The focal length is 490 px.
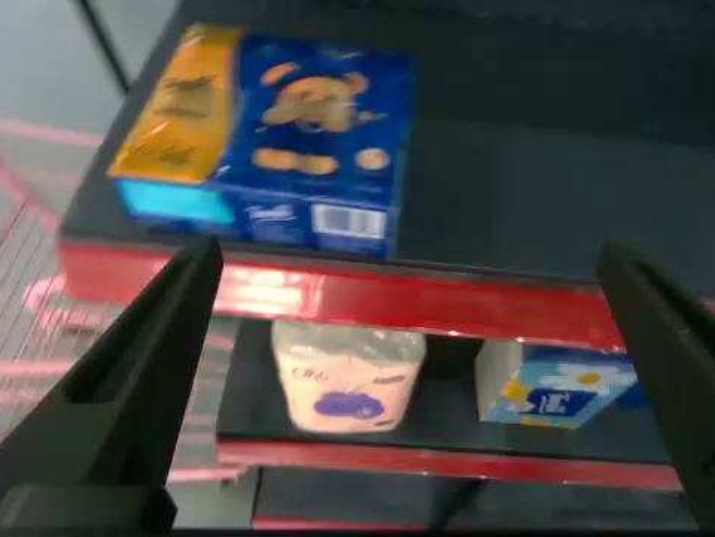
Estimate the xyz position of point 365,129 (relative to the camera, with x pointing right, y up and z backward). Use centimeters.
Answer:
(0.6, 8.6, -30.2)

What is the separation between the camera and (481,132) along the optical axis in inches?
15.06

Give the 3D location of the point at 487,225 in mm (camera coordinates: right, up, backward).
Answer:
(92, 30, -337)

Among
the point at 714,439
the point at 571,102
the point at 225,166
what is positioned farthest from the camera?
the point at 571,102

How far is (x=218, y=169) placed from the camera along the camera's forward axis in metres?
0.284

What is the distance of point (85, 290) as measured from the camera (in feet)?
1.086

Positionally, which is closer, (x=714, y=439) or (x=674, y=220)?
(x=714, y=439)

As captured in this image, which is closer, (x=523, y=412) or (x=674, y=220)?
(x=674, y=220)

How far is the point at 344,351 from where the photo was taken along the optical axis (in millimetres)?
528

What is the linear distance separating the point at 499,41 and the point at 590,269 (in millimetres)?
243

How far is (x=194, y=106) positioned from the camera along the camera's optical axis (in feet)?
1.012

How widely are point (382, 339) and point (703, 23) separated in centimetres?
43.9

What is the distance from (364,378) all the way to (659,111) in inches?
15.46

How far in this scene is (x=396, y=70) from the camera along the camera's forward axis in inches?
12.92

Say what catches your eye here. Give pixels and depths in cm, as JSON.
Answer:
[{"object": "small blue carton", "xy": [554, 384], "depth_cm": 56.9}, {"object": "pale roll pack", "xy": [346, 379], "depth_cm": 56.2}]

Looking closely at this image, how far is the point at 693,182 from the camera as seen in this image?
362mm

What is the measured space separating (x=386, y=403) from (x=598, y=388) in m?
0.258

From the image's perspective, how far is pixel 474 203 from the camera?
0.347m
